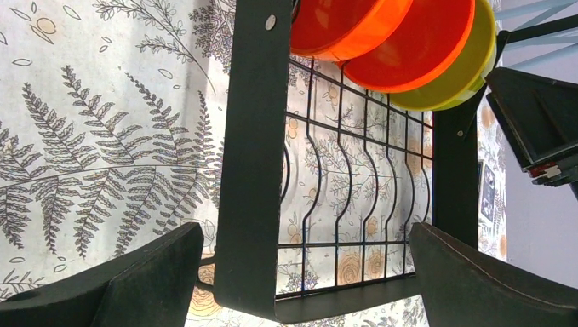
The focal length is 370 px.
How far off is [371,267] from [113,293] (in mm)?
300

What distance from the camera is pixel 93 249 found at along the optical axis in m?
0.185

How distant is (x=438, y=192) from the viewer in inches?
15.85

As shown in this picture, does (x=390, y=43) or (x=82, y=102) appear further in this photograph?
(x=390, y=43)

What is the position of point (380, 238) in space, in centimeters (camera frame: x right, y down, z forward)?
(9.2, 7.5, 36.1)

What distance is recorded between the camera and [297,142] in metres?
0.290

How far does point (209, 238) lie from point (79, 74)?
114 mm

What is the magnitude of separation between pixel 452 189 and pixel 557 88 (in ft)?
0.541

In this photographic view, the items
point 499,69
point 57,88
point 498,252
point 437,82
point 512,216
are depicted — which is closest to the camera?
point 57,88

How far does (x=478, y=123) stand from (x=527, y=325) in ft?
1.965

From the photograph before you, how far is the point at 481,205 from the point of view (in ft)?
1.717

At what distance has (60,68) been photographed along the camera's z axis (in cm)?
18.3

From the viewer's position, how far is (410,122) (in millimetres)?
423

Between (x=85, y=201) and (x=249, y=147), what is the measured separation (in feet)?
0.277

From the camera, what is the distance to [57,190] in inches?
7.00

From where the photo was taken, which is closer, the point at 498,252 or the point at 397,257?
the point at 397,257

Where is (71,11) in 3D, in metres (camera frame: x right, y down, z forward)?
(-0.106, -0.074, 0.189)

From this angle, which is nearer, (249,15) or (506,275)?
(506,275)

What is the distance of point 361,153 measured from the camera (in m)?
0.349

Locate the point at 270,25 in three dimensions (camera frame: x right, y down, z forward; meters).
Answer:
(-0.009, -0.072, 0.195)

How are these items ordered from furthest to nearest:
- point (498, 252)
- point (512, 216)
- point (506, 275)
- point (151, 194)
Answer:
point (512, 216), point (498, 252), point (151, 194), point (506, 275)

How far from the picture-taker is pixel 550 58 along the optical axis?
533 mm

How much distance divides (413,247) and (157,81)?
0.166 meters
